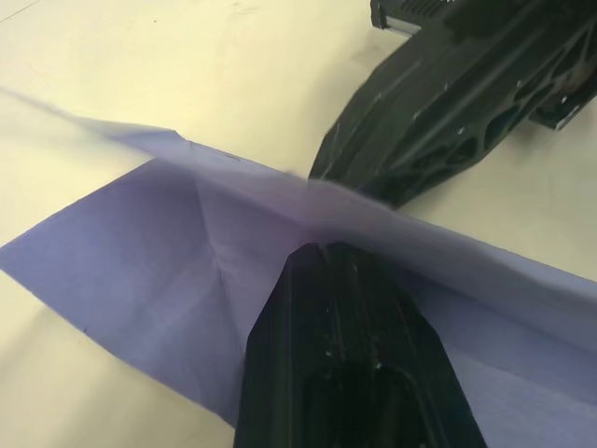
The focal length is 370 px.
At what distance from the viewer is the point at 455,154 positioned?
2.96 inches

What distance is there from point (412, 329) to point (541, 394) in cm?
4.1

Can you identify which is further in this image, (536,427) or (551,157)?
(551,157)

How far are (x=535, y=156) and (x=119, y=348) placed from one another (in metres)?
0.120

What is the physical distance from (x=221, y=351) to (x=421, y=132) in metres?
0.062

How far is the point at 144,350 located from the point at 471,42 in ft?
0.305

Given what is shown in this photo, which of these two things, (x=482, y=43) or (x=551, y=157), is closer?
(x=482, y=43)

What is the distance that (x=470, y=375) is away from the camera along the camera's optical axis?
0.080 m

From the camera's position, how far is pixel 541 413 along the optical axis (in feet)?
0.251

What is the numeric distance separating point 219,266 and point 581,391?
0.086 m

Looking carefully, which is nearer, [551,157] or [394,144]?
[394,144]

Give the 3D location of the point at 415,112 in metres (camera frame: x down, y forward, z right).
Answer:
(-0.021, 0.070, 0.022)

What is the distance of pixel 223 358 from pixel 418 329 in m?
0.042

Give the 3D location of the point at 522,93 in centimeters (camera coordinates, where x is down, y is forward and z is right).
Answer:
(-2.6, 7.2, 4.5)

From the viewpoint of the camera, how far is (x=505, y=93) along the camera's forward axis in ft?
0.230

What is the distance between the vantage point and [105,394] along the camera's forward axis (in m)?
0.083

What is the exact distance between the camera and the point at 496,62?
2.75 inches

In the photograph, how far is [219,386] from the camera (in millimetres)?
76

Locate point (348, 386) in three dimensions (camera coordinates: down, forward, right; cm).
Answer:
(2.5, 5.5, 0.7)

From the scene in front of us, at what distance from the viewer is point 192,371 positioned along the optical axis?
0.077 m

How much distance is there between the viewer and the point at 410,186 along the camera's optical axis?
79 millimetres
